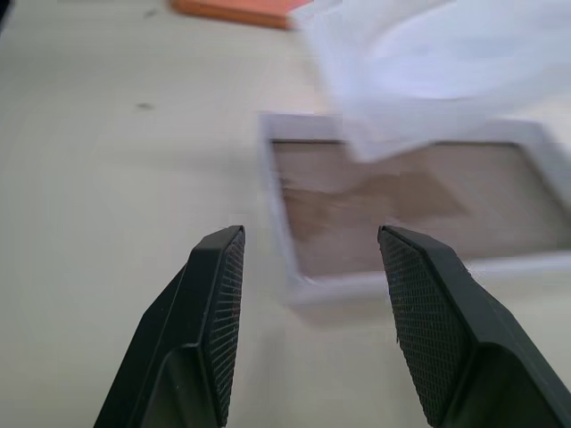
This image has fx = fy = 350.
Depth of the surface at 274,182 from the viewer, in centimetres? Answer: Approximately 17.4 centimetres
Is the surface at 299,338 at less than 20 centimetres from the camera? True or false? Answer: True
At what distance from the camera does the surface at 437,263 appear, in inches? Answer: Approximately 2.8 inches
